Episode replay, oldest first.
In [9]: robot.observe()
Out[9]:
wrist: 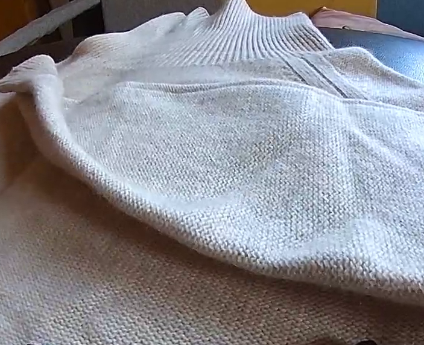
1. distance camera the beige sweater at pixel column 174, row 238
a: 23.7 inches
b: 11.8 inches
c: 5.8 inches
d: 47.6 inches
c
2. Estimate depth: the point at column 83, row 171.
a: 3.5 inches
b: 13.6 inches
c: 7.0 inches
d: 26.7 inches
c
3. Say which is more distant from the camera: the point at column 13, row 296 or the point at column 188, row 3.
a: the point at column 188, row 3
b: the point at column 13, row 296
a
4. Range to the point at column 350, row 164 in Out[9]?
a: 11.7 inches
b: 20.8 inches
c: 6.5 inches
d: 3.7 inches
c
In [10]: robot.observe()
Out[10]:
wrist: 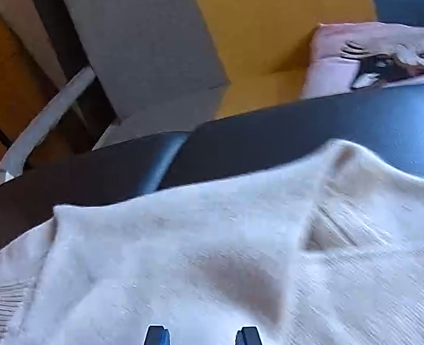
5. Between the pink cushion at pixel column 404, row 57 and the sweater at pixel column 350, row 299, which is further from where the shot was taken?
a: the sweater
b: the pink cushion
b
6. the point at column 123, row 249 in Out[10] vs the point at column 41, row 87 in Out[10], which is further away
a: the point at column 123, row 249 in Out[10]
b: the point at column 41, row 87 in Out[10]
b
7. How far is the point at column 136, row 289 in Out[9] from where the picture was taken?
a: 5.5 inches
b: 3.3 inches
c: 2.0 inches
a
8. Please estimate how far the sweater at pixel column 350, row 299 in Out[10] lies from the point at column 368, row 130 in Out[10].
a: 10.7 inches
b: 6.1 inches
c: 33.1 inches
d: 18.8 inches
b
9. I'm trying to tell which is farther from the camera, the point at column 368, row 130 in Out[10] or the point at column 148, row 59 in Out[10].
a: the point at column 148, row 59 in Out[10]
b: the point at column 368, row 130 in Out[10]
a
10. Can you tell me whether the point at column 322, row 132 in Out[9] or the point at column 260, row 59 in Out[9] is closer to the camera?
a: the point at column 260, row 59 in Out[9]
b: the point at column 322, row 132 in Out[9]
b
